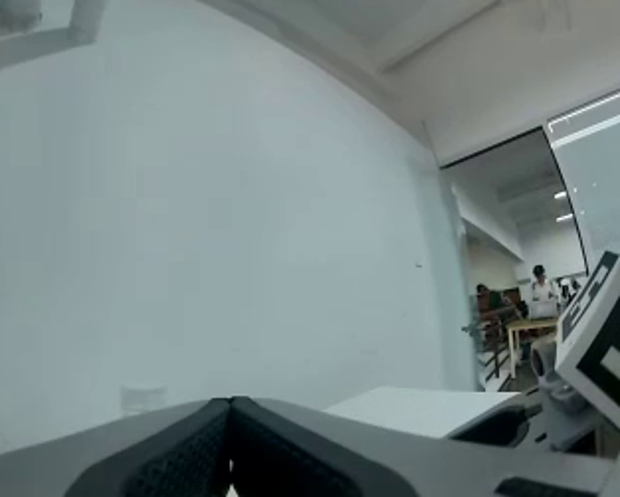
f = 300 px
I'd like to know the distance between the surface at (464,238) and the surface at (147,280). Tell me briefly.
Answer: Around 108.2 inches.
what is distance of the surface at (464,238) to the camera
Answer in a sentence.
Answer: It's roughly 107.2 inches from the lens.
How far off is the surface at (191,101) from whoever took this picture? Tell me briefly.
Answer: Approximately 35.6 inches.
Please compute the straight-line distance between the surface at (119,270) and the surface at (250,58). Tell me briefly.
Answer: Looks like 43.6 inches.
